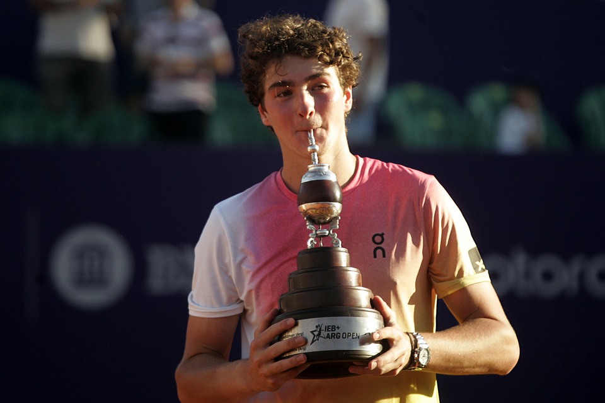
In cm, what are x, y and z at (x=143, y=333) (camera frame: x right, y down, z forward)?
(-101, 84, 935)

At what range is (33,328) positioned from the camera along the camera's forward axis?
9141 mm

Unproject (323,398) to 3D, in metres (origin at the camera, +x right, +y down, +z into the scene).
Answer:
(0.07, 0.63, 4.71)

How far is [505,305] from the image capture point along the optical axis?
9797 mm

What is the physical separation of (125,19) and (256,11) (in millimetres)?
1564

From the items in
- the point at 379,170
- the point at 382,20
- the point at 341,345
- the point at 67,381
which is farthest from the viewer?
the point at 382,20

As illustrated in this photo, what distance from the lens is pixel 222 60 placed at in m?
12.1

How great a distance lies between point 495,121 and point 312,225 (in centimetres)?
951

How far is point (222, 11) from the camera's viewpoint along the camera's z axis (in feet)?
45.4

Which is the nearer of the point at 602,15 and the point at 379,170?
the point at 379,170

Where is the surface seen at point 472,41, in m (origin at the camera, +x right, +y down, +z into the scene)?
(1.68, -1.58, 14.53)

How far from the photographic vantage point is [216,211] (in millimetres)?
5410

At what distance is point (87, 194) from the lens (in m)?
9.60

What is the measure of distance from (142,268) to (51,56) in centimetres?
318

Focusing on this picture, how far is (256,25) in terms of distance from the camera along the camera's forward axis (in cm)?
559

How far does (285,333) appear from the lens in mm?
4105

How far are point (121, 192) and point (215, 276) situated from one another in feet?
14.8

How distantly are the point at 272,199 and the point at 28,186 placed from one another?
4527 millimetres

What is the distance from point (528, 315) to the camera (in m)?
9.80

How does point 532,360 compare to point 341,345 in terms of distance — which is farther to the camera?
point 532,360

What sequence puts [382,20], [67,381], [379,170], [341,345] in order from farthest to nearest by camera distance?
[382,20] → [67,381] → [379,170] → [341,345]

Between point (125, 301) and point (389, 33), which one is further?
point (389, 33)

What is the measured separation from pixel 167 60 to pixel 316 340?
8.07 m
